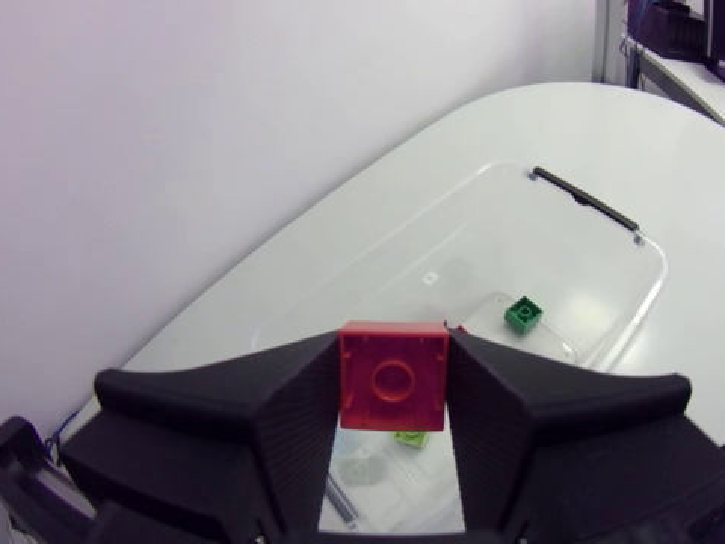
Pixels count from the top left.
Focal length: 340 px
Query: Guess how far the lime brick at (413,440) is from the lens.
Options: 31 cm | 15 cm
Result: 31 cm
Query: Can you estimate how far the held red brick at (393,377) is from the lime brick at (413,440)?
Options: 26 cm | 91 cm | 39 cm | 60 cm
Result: 26 cm
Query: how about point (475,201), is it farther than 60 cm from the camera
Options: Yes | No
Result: No
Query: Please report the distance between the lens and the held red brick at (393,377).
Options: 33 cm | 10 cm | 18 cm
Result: 10 cm
